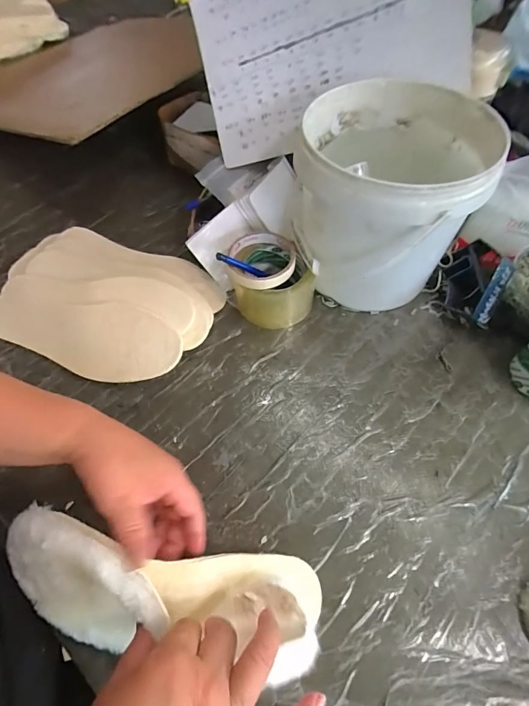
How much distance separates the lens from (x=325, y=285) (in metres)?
0.499

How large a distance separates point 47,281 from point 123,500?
361 mm

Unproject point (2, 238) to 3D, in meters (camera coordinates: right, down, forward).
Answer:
(-0.419, -0.183, 0.602)

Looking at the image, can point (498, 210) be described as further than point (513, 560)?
Yes

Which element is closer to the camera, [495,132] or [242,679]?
[242,679]

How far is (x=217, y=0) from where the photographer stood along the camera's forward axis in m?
0.471

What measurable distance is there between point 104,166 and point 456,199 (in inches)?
25.73

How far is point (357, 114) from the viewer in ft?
1.537

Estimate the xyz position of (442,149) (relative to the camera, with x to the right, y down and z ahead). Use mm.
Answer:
(220, -251, 465)

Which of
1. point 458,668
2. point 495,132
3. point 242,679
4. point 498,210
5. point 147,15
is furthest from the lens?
point 147,15

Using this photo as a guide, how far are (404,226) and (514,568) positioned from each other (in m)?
0.338

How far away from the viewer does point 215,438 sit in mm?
424

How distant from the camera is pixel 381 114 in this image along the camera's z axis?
472 mm

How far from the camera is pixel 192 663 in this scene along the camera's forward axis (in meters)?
0.218

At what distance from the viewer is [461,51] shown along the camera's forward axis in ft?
1.428

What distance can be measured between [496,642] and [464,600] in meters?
0.035

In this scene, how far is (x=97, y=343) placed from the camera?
461 millimetres

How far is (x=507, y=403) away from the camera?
0.436m

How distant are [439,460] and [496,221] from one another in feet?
0.971

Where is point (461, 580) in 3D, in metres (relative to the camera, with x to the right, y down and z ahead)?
(0.181, 0.208, 0.346)

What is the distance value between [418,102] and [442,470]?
428 mm

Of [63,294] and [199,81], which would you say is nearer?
[63,294]

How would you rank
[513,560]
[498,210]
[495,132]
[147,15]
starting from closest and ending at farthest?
[513,560], [495,132], [498,210], [147,15]
